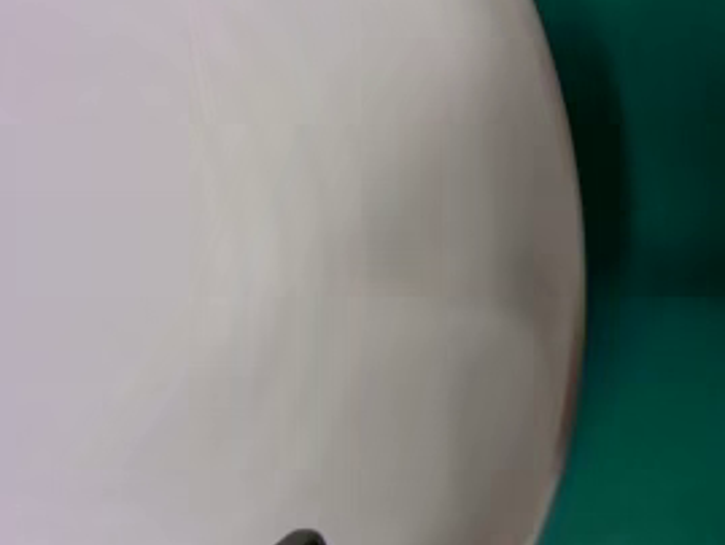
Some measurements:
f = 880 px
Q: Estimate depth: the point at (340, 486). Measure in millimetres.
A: approximately 142 mm
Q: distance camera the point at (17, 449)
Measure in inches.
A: approximately 6.5 in
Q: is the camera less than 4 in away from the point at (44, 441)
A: no
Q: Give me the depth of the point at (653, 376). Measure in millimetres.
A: approximately 124 mm
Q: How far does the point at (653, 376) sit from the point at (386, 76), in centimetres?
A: approximately 5.8 cm
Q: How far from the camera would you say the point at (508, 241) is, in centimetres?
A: approximately 12.4 cm
